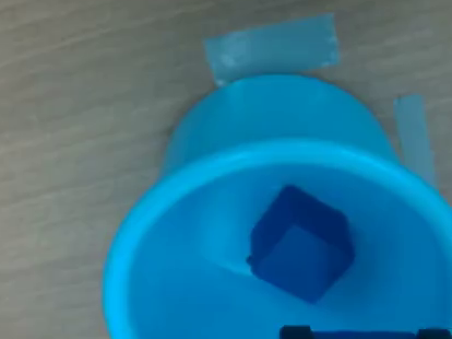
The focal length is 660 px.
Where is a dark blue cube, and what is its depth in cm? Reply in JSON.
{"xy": [302, 252], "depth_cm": 22.3}
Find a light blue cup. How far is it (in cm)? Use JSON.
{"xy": [193, 323], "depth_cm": 22.0}
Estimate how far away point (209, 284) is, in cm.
24.1
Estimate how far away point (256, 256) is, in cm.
23.3
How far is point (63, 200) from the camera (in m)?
0.254
